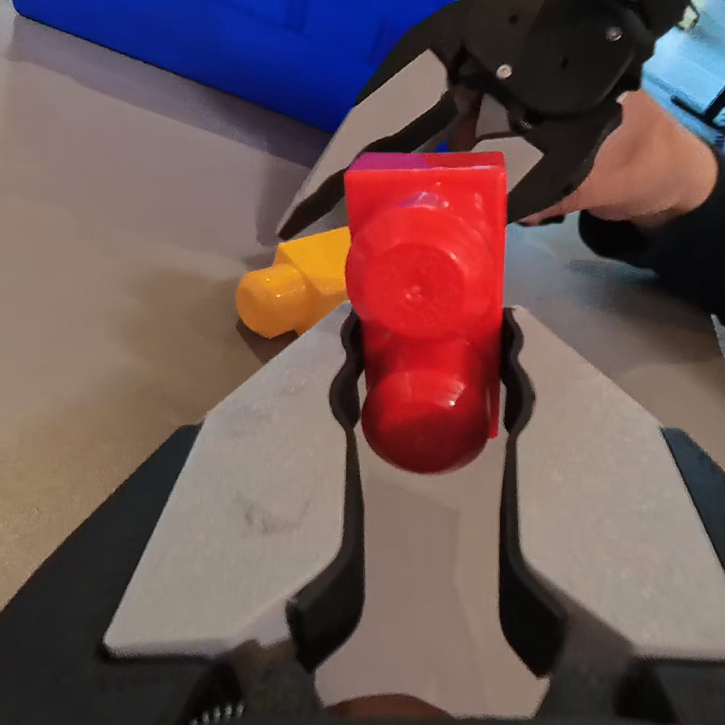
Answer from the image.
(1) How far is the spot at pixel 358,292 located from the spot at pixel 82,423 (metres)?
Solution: Roughly 0.136 metres.
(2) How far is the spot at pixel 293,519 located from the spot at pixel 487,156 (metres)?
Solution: Roughly 0.079 metres.
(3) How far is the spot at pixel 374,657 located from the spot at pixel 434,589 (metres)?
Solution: Roughly 0.032 metres.
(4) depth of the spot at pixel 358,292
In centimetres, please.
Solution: Estimated at 10.4 centimetres.
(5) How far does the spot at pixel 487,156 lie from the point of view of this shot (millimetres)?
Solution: The spot at pixel 487,156 sits about 114 millimetres away.
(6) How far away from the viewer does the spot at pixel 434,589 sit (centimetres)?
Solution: I'd estimate 20.3 centimetres.
